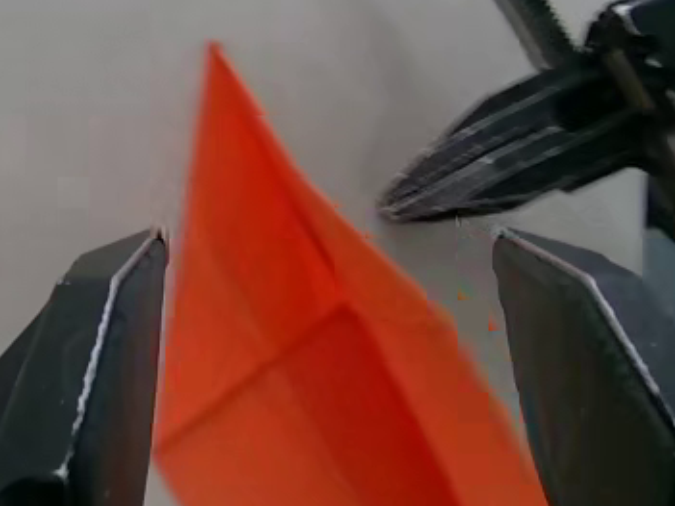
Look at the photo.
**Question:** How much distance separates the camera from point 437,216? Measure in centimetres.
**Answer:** 21.0 centimetres.

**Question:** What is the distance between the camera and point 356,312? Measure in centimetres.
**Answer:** 20.4 centimetres.

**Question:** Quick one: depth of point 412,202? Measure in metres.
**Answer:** 0.204 metres.

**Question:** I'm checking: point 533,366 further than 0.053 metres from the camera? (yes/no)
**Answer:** Yes.

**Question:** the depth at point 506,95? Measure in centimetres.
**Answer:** 21.6 centimetres.

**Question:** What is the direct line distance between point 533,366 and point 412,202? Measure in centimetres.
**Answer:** 11.6 centimetres.

